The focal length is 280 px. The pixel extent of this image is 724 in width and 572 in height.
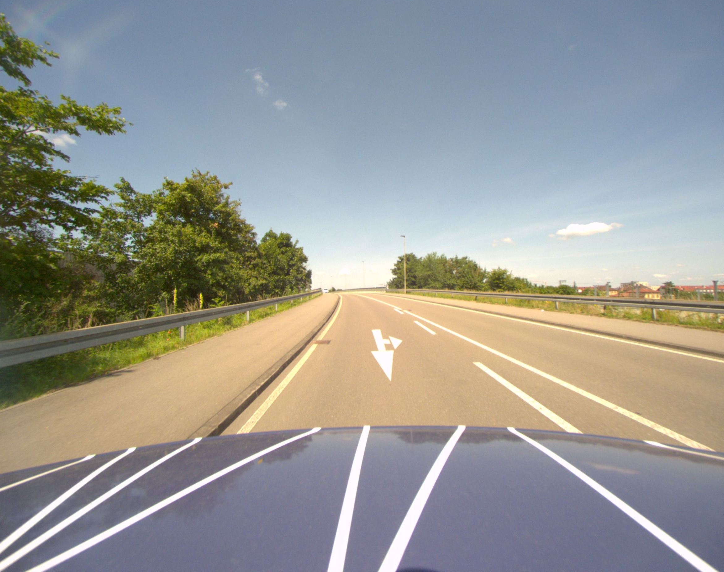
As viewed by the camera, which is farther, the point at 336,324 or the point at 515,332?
the point at 336,324

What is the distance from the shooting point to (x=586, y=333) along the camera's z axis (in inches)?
317

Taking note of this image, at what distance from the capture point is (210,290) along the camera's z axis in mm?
12210

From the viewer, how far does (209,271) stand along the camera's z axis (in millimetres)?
11971

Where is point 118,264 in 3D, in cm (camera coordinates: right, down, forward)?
(-868, -76, 1022)

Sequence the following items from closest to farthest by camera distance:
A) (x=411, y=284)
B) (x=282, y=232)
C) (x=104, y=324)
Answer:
1. (x=104, y=324)
2. (x=282, y=232)
3. (x=411, y=284)

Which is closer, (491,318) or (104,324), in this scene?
(104,324)

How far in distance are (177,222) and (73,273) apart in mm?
7046

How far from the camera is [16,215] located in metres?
7.08

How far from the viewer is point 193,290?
1151cm

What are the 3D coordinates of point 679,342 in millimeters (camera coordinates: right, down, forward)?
(7630, 1349, 6574)

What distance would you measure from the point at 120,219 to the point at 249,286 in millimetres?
9515

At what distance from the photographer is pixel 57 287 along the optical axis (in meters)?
6.23

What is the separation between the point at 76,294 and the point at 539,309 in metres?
17.8

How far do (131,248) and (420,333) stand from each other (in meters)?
11.3

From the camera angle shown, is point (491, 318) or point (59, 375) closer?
point (59, 375)

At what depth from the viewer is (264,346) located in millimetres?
7214

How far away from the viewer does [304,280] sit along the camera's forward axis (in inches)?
1902

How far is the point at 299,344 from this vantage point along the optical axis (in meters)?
7.56

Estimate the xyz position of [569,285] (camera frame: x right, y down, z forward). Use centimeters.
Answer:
(5870, -4, 7810)

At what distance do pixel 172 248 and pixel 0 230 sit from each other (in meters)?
4.56

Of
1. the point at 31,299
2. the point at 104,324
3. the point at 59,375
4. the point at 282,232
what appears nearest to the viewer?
the point at 59,375

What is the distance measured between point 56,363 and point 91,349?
56 centimetres
